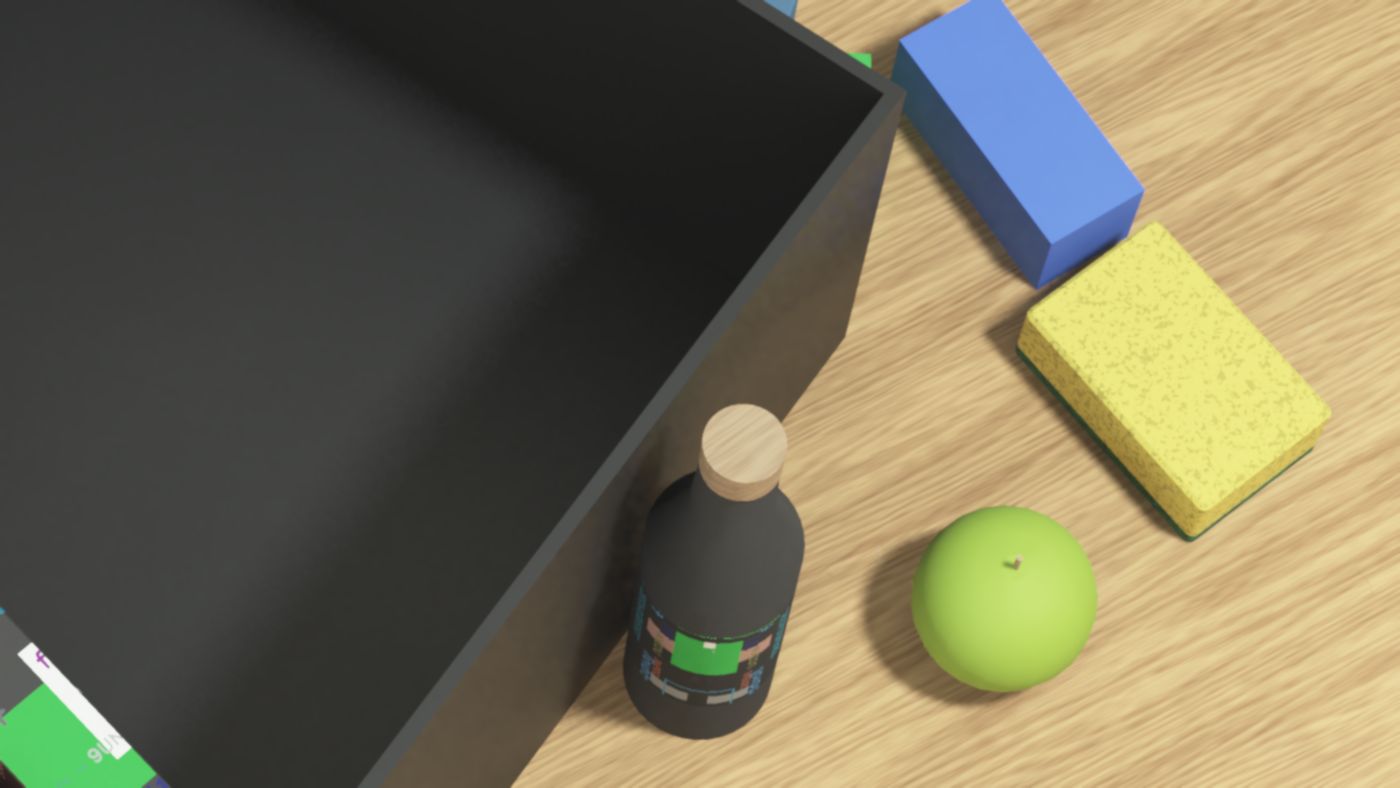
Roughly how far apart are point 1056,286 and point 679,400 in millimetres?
308

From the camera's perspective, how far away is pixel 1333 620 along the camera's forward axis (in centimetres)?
178.4

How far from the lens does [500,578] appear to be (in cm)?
176.2

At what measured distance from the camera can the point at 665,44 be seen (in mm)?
1692

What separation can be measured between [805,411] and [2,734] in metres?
0.368

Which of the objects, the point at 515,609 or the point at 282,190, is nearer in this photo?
the point at 515,609

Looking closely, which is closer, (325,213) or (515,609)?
(515,609)

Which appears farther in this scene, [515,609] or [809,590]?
[809,590]

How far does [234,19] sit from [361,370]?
170 millimetres

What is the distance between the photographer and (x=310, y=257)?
5.948 feet

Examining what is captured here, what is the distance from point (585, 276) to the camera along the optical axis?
1818 mm

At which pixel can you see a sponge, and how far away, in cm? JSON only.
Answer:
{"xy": [1171, 380], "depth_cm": 178.0}

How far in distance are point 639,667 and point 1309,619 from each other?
281mm

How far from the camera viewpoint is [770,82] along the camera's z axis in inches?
65.52

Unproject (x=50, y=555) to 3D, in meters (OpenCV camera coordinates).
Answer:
(-0.259, 0.064, 1.752)

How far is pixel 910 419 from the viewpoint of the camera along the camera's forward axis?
180.6 centimetres

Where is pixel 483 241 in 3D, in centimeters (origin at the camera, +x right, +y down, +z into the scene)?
(-9.0, -6.3, 182.1)

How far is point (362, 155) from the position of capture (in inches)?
72.18

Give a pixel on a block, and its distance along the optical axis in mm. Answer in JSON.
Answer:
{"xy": [1015, 139], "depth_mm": 1811}
